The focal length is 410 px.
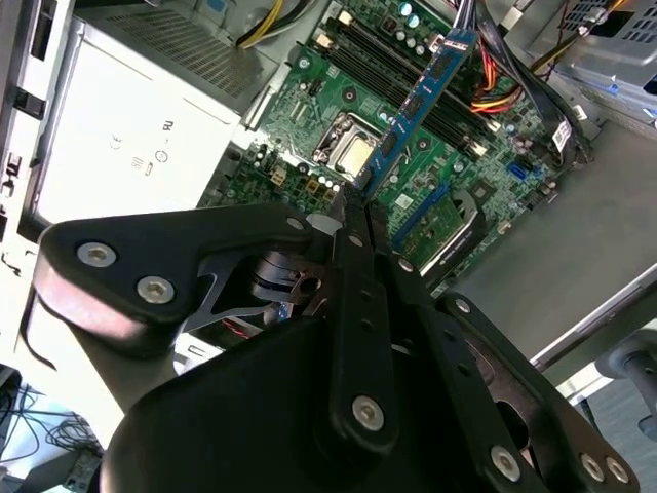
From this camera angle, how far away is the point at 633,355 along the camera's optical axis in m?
0.471

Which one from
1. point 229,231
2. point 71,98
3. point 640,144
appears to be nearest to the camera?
point 229,231

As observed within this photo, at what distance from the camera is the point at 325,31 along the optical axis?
0.976ft

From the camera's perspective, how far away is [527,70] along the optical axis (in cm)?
25.3

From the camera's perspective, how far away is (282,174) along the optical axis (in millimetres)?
362

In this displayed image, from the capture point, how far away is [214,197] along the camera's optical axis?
0.376m

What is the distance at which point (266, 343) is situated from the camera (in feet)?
0.250

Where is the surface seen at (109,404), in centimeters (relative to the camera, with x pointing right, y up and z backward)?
(-3.5, -2.6, -6.5)

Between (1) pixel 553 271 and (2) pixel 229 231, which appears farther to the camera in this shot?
(1) pixel 553 271

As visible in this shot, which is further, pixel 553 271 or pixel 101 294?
pixel 553 271

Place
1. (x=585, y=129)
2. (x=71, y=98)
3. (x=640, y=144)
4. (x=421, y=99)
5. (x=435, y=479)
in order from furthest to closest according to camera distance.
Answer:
(x=585, y=129), (x=640, y=144), (x=71, y=98), (x=421, y=99), (x=435, y=479)

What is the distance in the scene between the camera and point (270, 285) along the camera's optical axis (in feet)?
0.367

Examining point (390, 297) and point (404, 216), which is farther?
point (404, 216)

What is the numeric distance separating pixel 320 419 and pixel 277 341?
0.75 inches

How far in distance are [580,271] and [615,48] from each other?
0.150 metres

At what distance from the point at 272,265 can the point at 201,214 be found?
0.93 inches

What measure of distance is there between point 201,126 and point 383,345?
0.159 meters

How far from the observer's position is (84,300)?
68 millimetres

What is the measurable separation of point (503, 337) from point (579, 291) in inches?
8.80

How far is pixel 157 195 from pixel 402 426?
191 mm

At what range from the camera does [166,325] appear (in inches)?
2.74

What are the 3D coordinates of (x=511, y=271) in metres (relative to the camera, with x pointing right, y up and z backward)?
(0.164, -0.024, -0.360)

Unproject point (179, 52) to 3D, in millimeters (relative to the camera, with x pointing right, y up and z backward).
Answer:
(-78, 102, -214)
